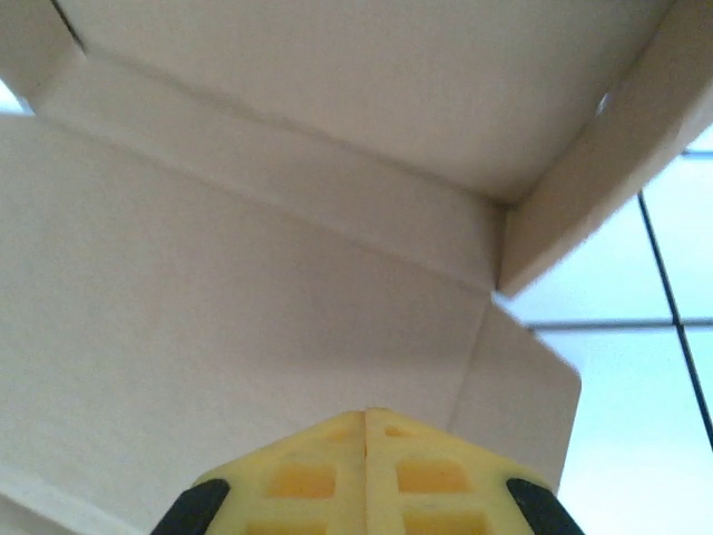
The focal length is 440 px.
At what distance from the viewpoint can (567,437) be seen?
194 millimetres

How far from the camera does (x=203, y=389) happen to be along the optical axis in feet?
0.635

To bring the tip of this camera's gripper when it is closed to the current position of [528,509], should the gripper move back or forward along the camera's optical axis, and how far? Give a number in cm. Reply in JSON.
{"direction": "back", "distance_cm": 3.7}

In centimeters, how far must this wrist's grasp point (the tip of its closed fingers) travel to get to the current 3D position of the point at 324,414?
10.5

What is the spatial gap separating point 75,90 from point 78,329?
0.463 feet

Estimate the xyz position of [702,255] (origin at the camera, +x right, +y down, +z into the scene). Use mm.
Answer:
(183, -9, 230)

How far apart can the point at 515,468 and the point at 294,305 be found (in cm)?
15.4

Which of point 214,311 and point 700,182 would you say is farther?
point 700,182

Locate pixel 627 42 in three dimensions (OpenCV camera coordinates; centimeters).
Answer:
(8.9, -7.5, 14.3)

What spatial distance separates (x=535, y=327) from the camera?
21.2cm

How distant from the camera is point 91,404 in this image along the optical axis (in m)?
0.189

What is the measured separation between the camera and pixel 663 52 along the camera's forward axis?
0.130 metres

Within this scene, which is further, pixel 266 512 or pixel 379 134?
pixel 379 134

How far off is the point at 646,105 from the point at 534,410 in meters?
0.131

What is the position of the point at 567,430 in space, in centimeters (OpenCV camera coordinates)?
(9.5, 7.1, 19.5)

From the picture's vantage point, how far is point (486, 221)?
0.758 feet

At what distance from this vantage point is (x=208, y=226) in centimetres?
22.2

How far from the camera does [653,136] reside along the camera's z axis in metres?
0.125

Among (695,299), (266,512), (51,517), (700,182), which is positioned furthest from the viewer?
(700,182)

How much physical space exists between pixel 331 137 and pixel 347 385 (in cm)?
13.4

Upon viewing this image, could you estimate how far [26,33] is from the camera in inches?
9.63

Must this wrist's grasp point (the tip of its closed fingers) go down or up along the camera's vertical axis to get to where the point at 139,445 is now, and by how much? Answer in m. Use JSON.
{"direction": "down", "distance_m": 0.039}

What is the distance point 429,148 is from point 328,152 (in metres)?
0.056

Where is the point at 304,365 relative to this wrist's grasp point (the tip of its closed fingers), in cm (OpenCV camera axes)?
(-2.5, 0.8, 10.7)

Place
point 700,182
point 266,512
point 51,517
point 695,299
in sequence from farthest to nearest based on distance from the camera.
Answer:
point 700,182, point 695,299, point 51,517, point 266,512

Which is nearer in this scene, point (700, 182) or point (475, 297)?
point (475, 297)

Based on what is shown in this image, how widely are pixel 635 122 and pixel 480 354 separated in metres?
0.114
